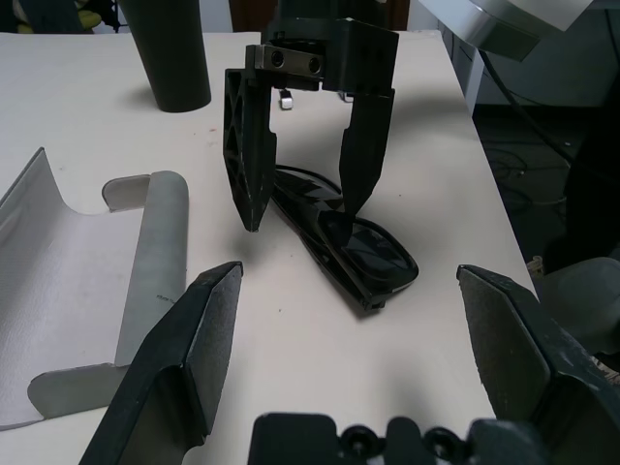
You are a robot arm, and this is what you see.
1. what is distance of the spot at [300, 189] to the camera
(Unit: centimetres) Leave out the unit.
25.9
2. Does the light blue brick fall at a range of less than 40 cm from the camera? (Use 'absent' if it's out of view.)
absent
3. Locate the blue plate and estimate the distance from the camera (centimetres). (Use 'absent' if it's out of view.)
absent
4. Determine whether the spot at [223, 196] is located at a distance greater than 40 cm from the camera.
no
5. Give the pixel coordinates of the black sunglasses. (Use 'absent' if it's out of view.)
[338, 247]
